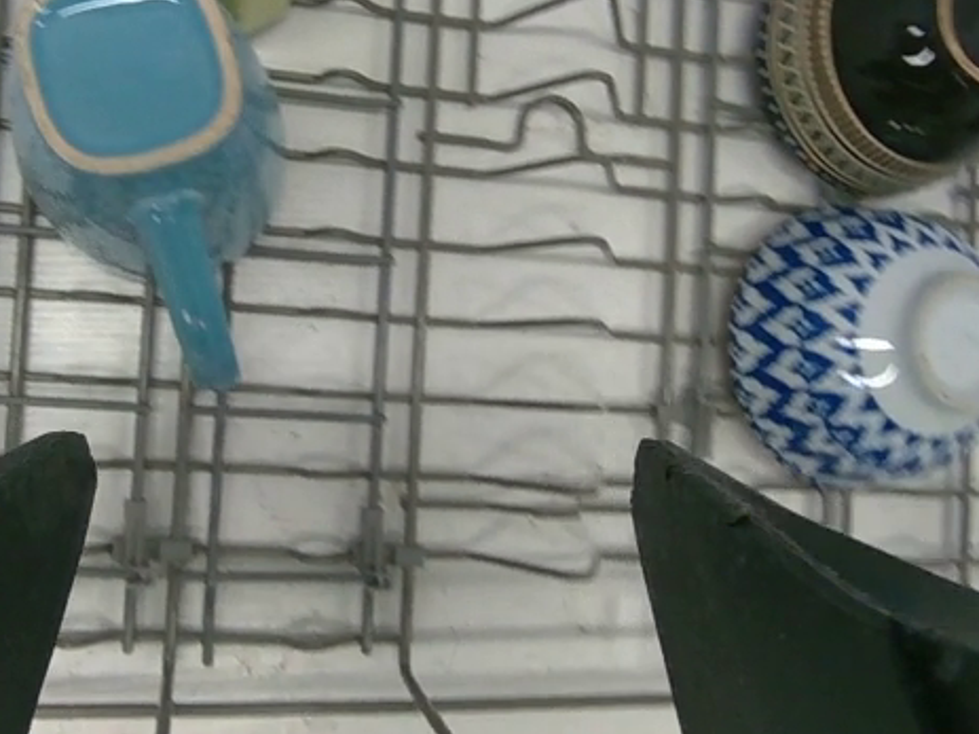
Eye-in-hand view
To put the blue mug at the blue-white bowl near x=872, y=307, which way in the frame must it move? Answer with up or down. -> down
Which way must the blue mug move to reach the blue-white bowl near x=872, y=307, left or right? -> right
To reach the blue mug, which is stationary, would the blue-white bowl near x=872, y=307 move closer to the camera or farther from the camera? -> closer
